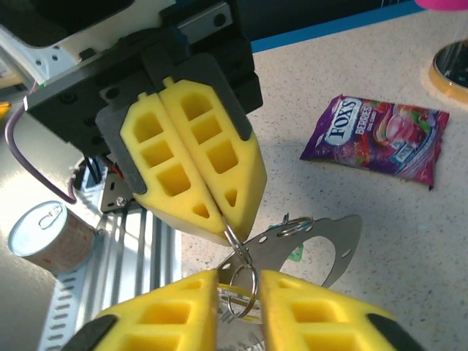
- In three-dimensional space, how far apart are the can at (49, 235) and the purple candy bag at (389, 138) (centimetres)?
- approx. 43.1cm
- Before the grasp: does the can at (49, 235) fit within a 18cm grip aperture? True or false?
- true
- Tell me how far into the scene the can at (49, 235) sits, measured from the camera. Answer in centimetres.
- approx. 32.8cm
